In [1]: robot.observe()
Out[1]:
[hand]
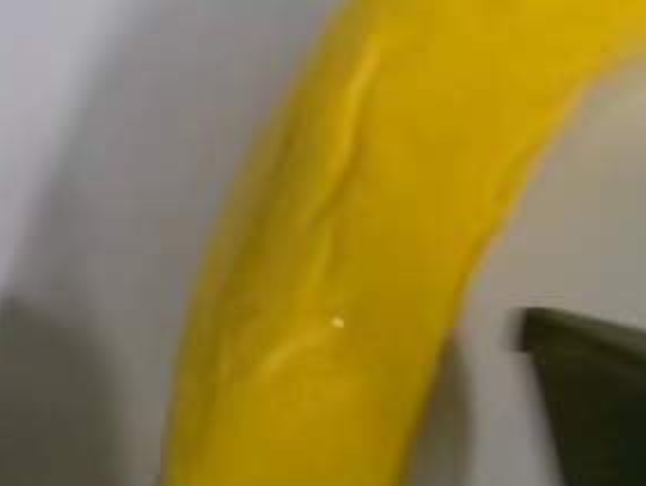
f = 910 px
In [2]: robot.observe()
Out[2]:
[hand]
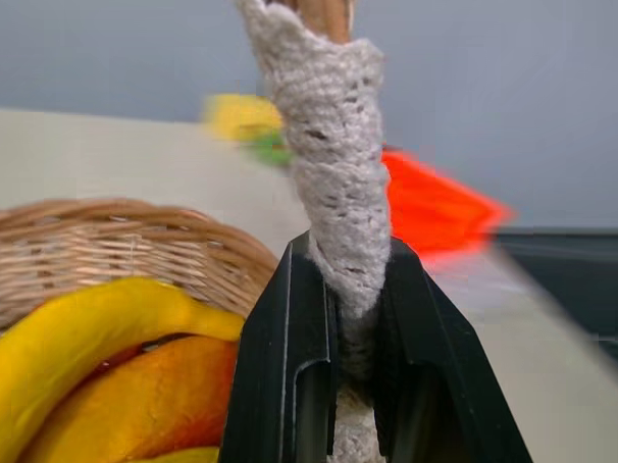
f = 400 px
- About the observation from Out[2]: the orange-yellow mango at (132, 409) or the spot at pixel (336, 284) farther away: The orange-yellow mango at (132, 409)
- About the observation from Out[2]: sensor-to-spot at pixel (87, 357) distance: 146 mm
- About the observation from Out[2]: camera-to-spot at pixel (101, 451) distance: 131 mm
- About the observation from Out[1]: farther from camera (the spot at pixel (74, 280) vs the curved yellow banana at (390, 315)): The spot at pixel (74, 280)
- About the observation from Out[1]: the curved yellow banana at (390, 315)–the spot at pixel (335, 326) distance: 6 mm
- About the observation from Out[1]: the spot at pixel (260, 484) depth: 74 mm
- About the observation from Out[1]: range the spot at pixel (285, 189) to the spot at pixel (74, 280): 37 mm
